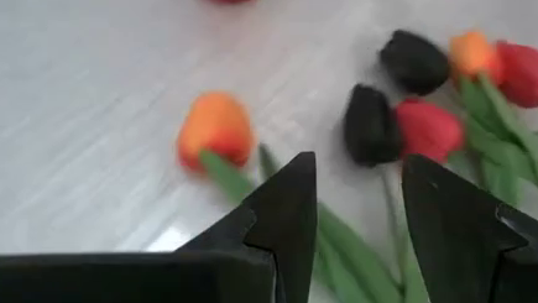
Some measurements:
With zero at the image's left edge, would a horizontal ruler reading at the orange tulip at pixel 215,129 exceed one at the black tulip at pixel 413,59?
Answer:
No.
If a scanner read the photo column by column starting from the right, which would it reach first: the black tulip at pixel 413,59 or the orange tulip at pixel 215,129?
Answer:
The black tulip.
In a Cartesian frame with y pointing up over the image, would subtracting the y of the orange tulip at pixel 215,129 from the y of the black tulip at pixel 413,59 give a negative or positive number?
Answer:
Positive.
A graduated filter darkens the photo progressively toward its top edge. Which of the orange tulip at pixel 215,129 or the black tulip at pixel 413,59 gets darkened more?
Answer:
The black tulip.
